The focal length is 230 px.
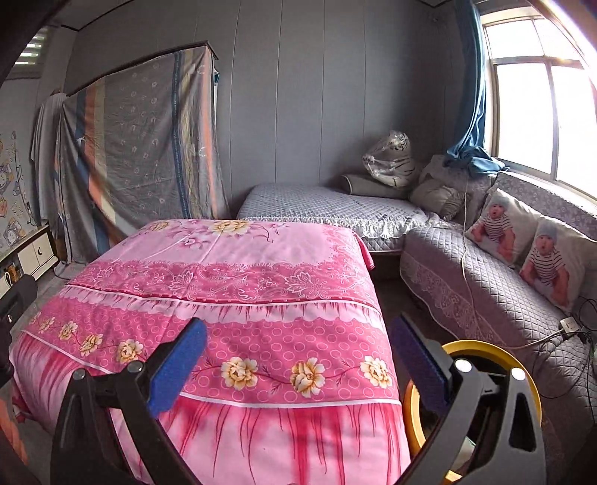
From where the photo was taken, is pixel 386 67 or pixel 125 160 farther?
pixel 386 67

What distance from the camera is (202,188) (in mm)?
1418

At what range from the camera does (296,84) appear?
1.590 metres

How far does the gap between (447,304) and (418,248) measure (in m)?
0.357

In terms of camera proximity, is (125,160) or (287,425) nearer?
(287,425)

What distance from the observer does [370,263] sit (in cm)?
77.8

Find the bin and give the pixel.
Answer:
(485,349)

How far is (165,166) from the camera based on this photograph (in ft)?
4.269

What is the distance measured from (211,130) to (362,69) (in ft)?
4.864

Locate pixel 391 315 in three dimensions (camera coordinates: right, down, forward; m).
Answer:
(0.500, 0.329, 1.138)

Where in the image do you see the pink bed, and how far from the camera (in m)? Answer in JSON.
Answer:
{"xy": [231, 283], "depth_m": 0.419}

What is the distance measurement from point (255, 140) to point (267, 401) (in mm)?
1976

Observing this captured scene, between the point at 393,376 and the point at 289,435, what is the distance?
16.3 cm

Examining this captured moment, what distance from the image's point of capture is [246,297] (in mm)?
387

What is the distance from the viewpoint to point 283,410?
0.652ft

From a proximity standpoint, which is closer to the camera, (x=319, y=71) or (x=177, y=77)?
(x=177, y=77)

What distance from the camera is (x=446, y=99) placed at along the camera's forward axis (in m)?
1.662

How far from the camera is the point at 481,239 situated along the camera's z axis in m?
0.966

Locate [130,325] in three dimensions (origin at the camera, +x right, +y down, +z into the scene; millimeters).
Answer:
(-272, 116, 285)
